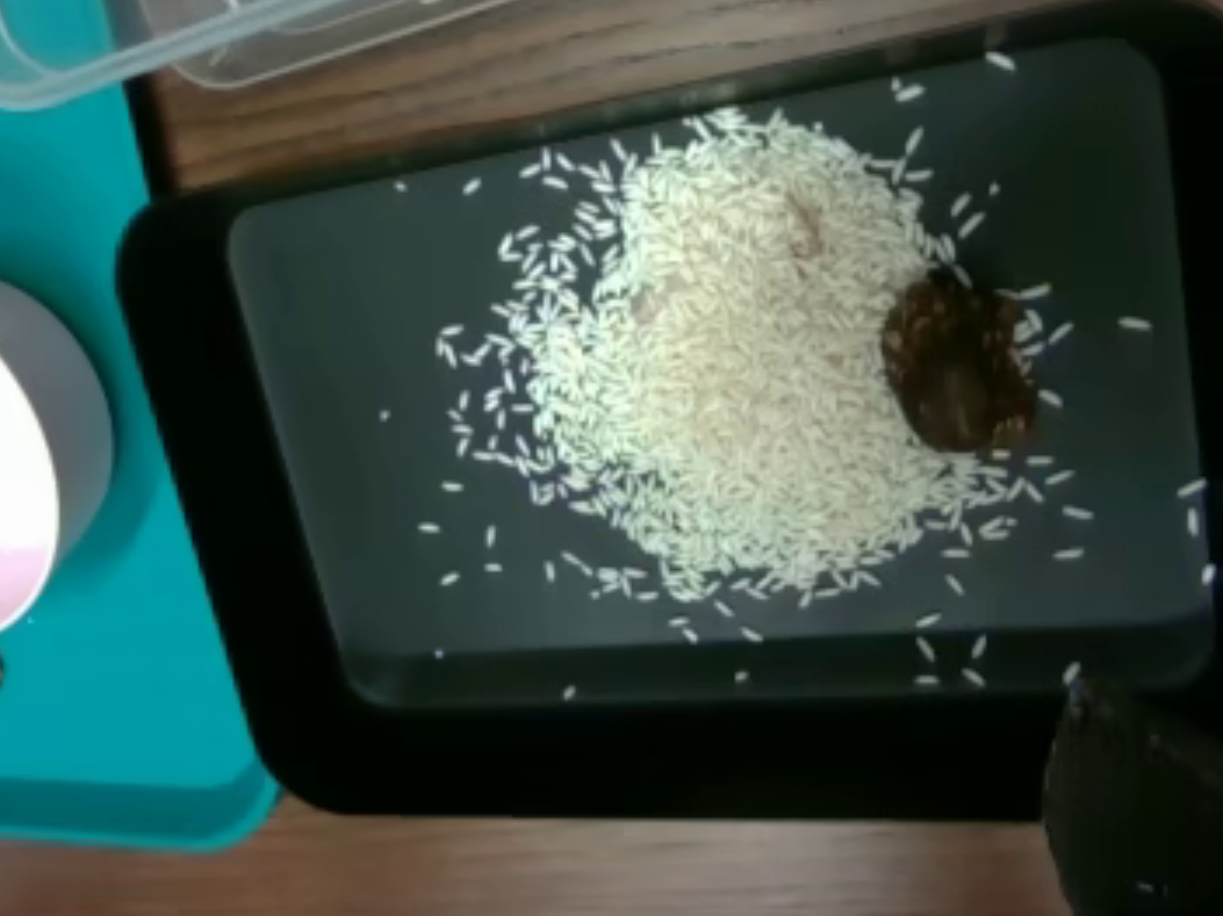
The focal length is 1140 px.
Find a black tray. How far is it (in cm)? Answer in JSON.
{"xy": [409, 673], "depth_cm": 35.8}
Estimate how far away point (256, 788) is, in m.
0.381
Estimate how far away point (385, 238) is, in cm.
32.0
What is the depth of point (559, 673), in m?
0.342
